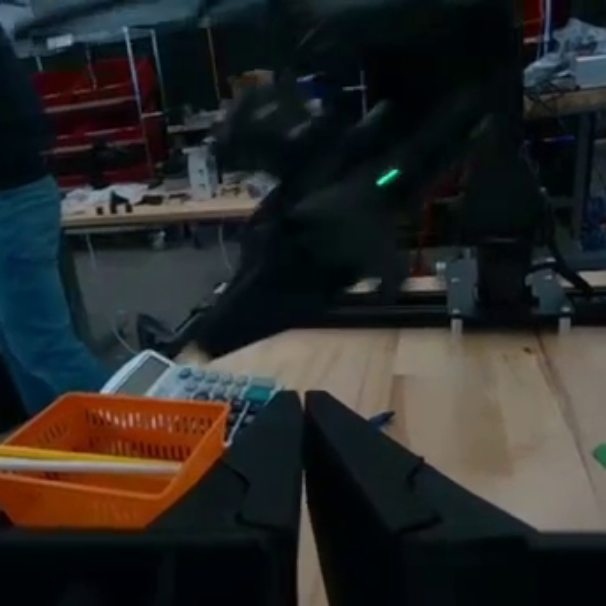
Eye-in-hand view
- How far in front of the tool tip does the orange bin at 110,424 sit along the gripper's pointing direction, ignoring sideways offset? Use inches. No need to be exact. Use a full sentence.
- The along-axis distance from the fingertips to the orange bin at 110,424 works out to 12in.
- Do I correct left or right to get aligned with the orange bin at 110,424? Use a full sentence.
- Relative to my fingers, the orange bin at 110,424 is on my left.
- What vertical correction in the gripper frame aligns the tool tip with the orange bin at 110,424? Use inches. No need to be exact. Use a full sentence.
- The up/down move of the end effector in its own frame that lines it up with the orange bin at 110,424 is 7in down.
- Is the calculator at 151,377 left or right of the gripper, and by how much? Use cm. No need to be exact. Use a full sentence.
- Compared with the fingertips, the calculator at 151,377 sits off to the side by 11cm to the left.
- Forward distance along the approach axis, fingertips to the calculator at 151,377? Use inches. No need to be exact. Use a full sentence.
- The calculator at 151,377 lies ahead of the gripper tips, along the gripper axis, by 15in.
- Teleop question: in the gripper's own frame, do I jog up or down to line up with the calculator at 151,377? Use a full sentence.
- In the gripper frame, pointing straight at the calculator at 151,377 requires the gripper to move down.
